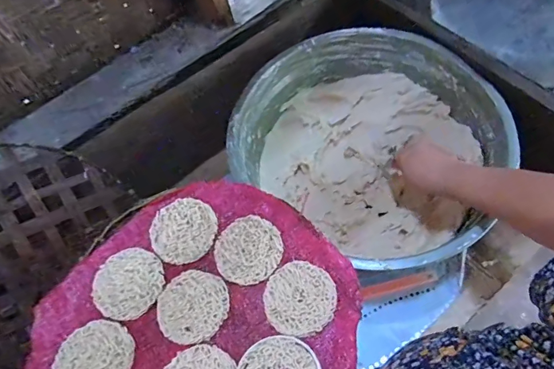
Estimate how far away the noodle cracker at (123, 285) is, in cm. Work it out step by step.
Opposite edges: (91, 284), (165, 283)
True span: about 8.4 cm
Apparent span = sqrt((165 - 91)^2 + (284 - 283)^2) = 74 px
Focal length: about 400 px
Distance from the camera = focal length * true span / apparent span = 400 * 8.4 / 74 = 45.4 cm
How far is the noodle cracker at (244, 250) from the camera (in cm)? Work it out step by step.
Opposite edges: (249, 215), (248, 286)
True span: about 8.3 cm
Apparent span = sqrt((249 - 248)^2 + (286 - 215)^2) = 71 px
Distance from the camera = focal length * true span / apparent span = 400 * 8.3 / 71 = 46.8 cm
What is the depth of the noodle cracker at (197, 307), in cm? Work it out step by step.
Opposite edges: (191, 269), (191, 345)
True span: about 8.4 cm
Apparent span = 345 - 269 = 76 px
Distance from the camera = focal length * true span / apparent span = 400 * 8.4 / 76 = 44.2 cm
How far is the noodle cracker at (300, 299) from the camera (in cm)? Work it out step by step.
Opposite edges: (300, 260), (300, 338)
True span: about 8.5 cm
Apparent span = 338 - 260 = 78 px
Distance from the camera = focal length * true span / apparent span = 400 * 8.5 / 78 = 43.6 cm
